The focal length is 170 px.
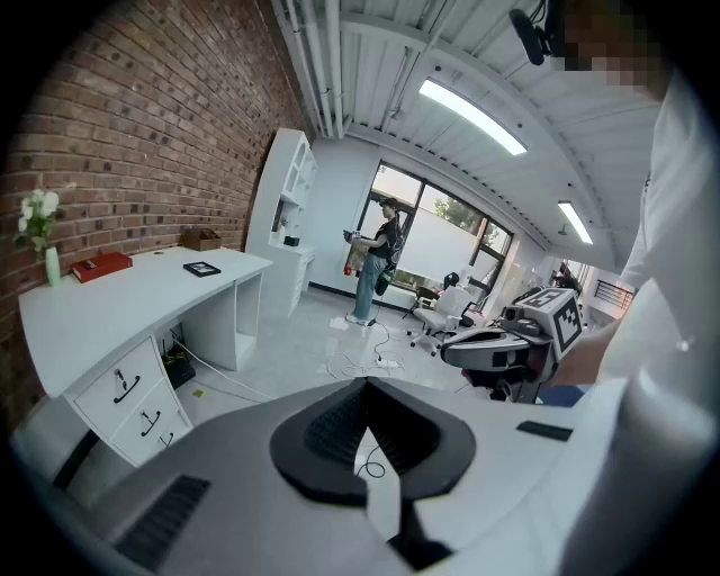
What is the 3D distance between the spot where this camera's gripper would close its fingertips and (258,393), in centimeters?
120.2

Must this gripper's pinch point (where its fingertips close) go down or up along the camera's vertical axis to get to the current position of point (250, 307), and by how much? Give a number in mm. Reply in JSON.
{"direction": "down", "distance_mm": 71}

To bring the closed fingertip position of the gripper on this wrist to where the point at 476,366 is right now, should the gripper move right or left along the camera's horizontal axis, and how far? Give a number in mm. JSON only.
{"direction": "right", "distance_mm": 126}

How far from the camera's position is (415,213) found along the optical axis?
3.00m

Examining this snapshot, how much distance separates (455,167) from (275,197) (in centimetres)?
308.7

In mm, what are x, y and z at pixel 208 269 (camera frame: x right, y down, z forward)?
(-701, -100, 615)

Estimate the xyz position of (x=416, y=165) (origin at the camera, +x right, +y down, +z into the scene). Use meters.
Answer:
(0.953, -2.221, 2.533)

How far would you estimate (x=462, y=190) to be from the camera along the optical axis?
2.76 metres

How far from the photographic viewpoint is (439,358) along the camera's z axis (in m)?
2.04

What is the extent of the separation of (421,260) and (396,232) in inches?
66.20

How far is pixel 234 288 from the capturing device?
782mm

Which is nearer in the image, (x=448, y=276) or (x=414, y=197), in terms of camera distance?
(x=448, y=276)

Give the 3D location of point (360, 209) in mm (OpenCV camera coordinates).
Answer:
(-38, -1374, 2697)

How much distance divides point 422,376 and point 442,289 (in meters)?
2.40

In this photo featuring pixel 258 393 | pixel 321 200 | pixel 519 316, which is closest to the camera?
pixel 519 316

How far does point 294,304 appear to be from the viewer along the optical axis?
6.400 feet

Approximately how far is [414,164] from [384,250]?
6.617 feet

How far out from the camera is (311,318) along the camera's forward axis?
6.538 feet

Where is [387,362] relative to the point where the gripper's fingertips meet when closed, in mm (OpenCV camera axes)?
(247, 686, 1558)

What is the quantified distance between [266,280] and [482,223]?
4308mm

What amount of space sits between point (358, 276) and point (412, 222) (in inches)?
57.86

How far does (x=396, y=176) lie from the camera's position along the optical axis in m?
2.79

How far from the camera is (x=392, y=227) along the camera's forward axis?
1.82 metres

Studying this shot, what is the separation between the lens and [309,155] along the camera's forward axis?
5.469 feet

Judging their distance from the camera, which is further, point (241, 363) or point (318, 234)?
point (318, 234)

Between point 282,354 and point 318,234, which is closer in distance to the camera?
point 282,354

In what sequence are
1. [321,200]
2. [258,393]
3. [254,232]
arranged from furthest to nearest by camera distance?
[321,200] > [254,232] > [258,393]
